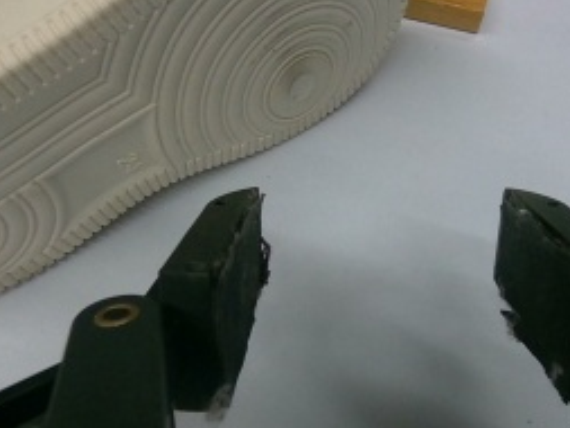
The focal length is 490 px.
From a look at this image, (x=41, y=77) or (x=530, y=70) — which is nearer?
(x=41, y=77)

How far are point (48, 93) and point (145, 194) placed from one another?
4.4cm

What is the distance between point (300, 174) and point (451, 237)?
0.161ft

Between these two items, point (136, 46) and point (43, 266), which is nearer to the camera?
point (136, 46)

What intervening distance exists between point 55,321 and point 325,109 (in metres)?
0.098

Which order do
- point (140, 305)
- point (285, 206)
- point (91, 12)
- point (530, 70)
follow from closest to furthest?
point (140, 305), point (91, 12), point (285, 206), point (530, 70)

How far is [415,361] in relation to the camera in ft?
0.396

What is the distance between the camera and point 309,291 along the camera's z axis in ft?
0.434

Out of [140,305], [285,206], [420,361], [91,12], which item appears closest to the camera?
[140,305]

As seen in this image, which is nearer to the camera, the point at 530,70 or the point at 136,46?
the point at 136,46

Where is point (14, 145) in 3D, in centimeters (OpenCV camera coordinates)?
(-5.5, -1.4, 10.6)

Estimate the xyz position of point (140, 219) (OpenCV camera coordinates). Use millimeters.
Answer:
(-41, 1, 148)

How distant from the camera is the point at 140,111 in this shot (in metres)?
0.119

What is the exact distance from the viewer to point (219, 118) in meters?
0.135

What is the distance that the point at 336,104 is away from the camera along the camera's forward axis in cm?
15.9

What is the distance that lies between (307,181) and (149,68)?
0.058 meters

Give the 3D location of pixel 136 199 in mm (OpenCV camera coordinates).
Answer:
(-40, -4, 139)

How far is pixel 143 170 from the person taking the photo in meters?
0.134

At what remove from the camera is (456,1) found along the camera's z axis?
17.6cm

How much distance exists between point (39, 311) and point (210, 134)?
6.4cm

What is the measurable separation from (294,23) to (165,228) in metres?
0.068

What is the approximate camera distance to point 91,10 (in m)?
0.093

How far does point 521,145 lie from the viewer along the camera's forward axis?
0.151 meters
